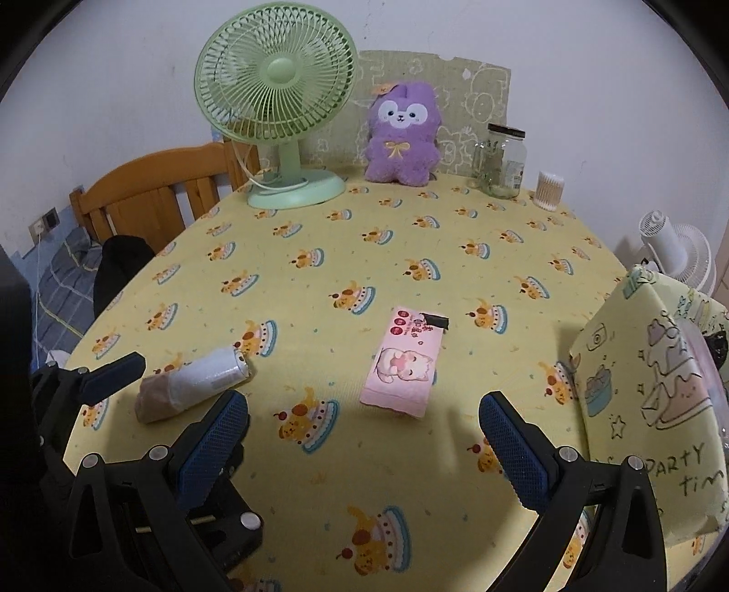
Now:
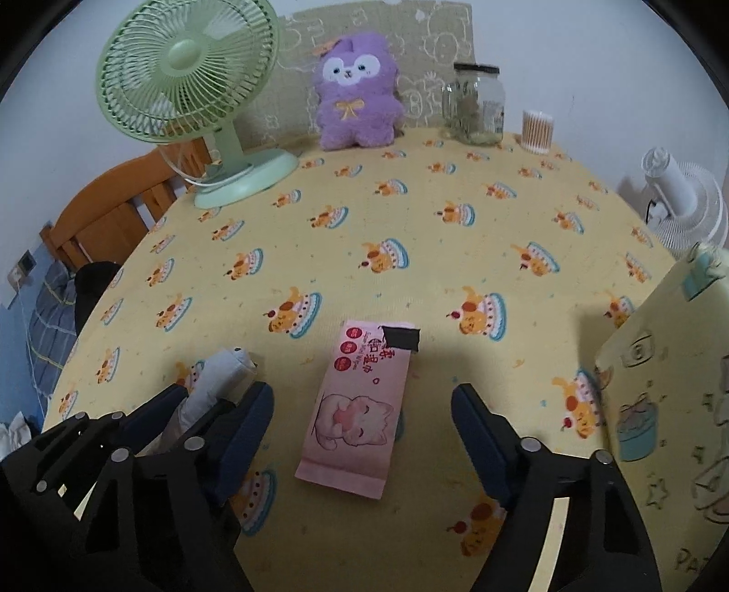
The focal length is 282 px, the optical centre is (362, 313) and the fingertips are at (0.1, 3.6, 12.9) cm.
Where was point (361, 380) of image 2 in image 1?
[410, 341]
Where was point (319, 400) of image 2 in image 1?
[379, 351]
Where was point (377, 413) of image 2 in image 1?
[422, 362]
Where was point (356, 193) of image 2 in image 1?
[399, 221]
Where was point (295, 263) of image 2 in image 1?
[352, 264]
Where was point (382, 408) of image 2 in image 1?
[425, 359]
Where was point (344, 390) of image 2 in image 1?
[398, 346]
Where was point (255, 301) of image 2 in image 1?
[321, 285]
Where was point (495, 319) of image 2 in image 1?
[499, 321]
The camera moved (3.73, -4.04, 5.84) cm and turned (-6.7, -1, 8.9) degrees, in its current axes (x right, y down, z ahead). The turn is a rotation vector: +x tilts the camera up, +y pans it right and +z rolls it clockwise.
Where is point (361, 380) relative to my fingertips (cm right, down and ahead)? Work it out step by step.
In image 1: (410, 341)
Lens distortion: small
With the camera's turn undone = (410, 341) rotated by (6.7, 1, -8.9) degrees = (416, 300)
Parallax in y = 300 - 380 = -80 px
Pixels from centre = 300 - 313 = -13 px
Depth = (focal length * move down - pixels from centre * move ahead) / parallax = (282 * (-4.04) - (-13) * 5.84) / (-80) = (-1139.28 - (-75.92)) / (-80) = -1063.36 / (-80) = 13.3 cm
Right of the camera = (x - centre x) * depth / focal length = (361 - 362) * 13.3 / 282 = 0.0 cm
Down from the camera = (y - centre y) * depth / focal length = (380 - 313) * 13.3 / 282 = 3.2 cm
Offset = (right, down, depth) - fingertips = (0.0, 3.2, 13.3) - (0.1, 3.6, 12.9) = (-0.1, -0.4, 0.4) cm
Between the fingers? yes
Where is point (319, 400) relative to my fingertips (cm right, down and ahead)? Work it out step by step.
In image 1: (379, 351)
Lens distortion: small
With the camera's turn undone = (379, 351) rotated by (6.7, 1, -8.9) degrees = (387, 315)
Parallax in y = 315 - 400 = -85 px
Pixels from centre = 315 - 313 = 2 px
Depth = (focal length * move down - pixels from centre * move ahead) / parallax = (282 * (-4.04) - 2 * 5.84) / (-85) = (-1139.28 - 11.68) / (-85) = -1150.96 / (-85) = 13.5 cm
Right of the camera: about -2.2 cm
Down from the camera: about 4.3 cm
Offset = (right, down, depth) - fingertips = (-2.2, 4.3, 13.5) - (0.1, 3.6, 12.9) = (-2.3, 0.7, 0.6) cm
Between the fingers? maybe
